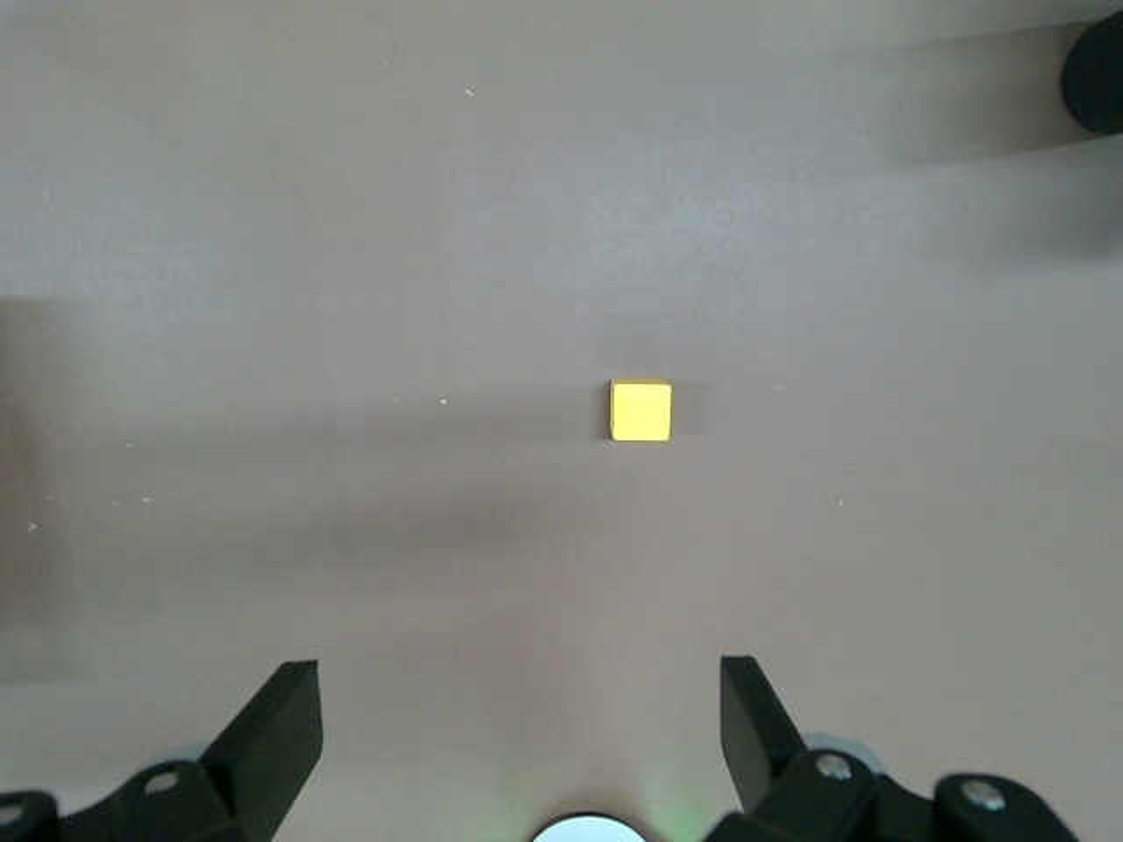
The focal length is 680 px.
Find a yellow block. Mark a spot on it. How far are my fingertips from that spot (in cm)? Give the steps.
Where the fingertips would meet: pixel (521, 671), depth ≈ 16.4 cm
Yellow block: pixel (641, 402), depth ≈ 59.9 cm
Forward = object depth − fingertip depth = 59.9 − 16.4 = 43.5 cm
Right of the fingertips ≈ 7.7 cm
Down from the fingertips ≈ -7.8 cm
Total distance = √(forward² + right² + down²) = √(43.5² + 7.7² + (-7.8)²) = 44.9 cm
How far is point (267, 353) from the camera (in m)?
0.636
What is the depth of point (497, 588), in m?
0.675
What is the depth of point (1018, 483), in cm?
64.5
